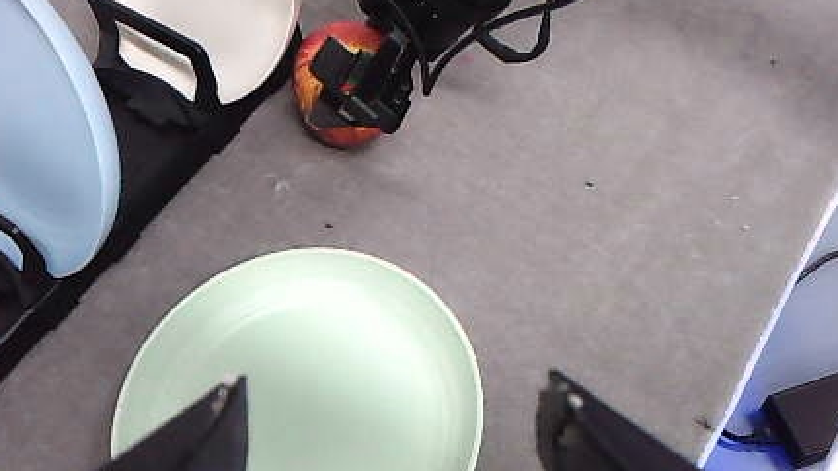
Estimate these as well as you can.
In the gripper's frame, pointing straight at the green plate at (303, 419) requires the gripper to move down.
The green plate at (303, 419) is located 0.375 metres from the end effector's fingertips.
